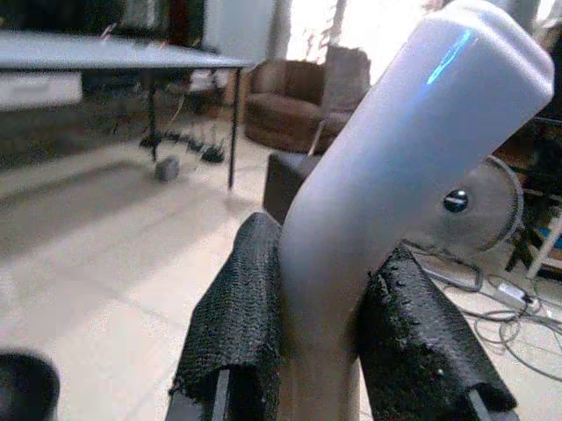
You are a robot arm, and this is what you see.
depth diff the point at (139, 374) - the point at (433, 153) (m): 0.748
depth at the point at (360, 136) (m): 0.063
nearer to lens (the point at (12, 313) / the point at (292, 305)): point at (292, 305)
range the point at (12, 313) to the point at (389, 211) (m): 1.126
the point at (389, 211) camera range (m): 0.068
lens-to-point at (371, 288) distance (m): 0.069
